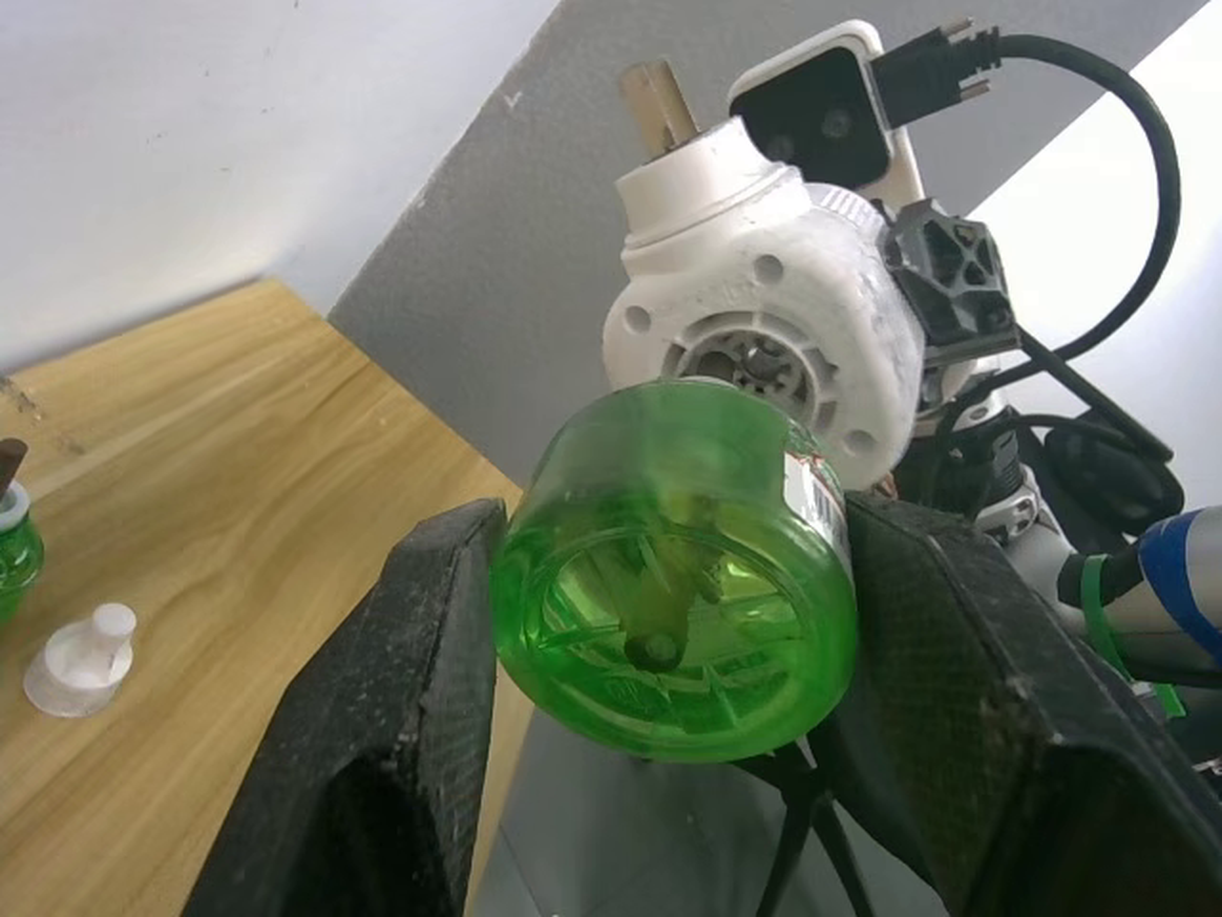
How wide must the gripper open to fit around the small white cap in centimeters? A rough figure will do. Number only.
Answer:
3
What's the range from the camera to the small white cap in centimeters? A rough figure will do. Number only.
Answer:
25
